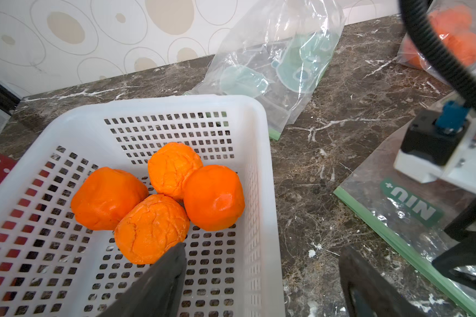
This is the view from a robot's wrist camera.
What 3D move, in the hand's own frame, puts the fingertips on the white basket at column 65, row 270?
[A] right: 21.5 cm, up: 11.4 cm, forward: 6.3 cm [B] left: 21.5 cm, up: 11.4 cm, forward: 6.3 cm [C] right: 21.5 cm, down: 11.4 cm, forward: 6.3 cm [D] left: 21.5 cm, down: 11.4 cm, forward: 6.3 cm
D

The orange at column 110, row 192 closer than 40 cm to the fingertips?
[A] No [B] Yes
B

The green zip strip at column 406, row 251 sits on which side of the fingers, left or right?
[A] right [B] left
A

